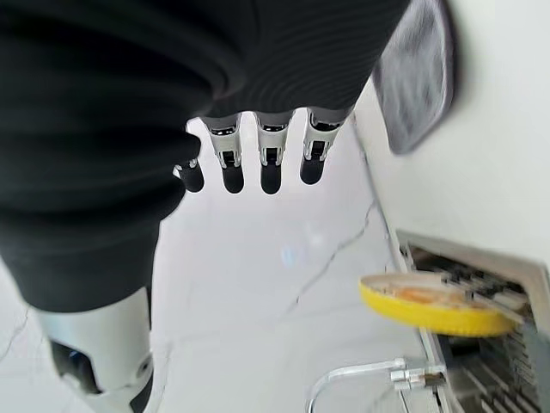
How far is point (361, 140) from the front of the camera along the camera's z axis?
27.15 inches

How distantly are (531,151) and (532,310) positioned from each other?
0.117m

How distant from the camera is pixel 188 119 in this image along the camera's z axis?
0.067 metres

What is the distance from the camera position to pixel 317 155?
171 mm

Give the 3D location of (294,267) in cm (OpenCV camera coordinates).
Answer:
(9.2, 12.8, 75.7)

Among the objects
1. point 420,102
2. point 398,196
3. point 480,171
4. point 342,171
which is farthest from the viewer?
point 342,171

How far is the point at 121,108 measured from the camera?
4.9 cm

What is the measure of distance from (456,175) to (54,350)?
35.1 centimetres

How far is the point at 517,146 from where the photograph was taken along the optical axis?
18.4 centimetres

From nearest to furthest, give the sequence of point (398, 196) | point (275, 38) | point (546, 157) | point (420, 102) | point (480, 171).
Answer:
point (275, 38) < point (546, 157) < point (480, 171) < point (420, 102) < point (398, 196)

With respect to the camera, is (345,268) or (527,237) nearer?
(527,237)

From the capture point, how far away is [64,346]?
65 mm

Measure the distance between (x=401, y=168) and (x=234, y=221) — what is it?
1.488 ft

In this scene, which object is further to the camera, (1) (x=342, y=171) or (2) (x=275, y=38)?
(1) (x=342, y=171)

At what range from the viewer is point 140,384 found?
0.261 ft

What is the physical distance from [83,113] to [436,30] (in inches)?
12.43

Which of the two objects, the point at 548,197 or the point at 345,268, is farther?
the point at 345,268

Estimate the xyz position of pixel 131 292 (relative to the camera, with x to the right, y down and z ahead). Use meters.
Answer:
(-0.031, 0.017, 0.066)

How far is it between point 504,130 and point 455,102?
0.262 feet

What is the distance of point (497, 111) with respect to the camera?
198mm

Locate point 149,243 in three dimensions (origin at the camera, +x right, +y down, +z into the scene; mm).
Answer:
(-27, 5, 65)

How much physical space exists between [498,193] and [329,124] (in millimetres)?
180

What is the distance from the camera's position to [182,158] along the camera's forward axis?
0.223ft
